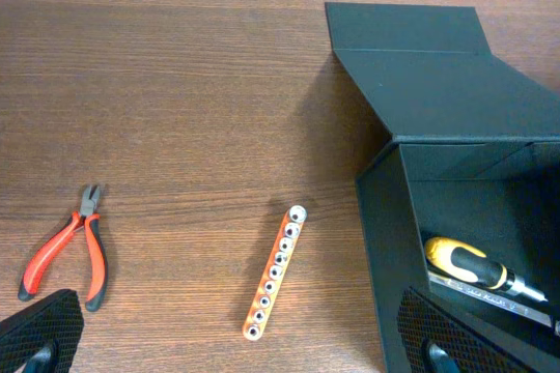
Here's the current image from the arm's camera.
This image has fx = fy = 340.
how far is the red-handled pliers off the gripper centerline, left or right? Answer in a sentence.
Relative to the jaws, the side-to-side position of the red-handled pliers is 14.1 centimetres to the left.
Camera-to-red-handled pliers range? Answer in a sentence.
The z-distance from the camera to the red-handled pliers is 29.7 centimetres.
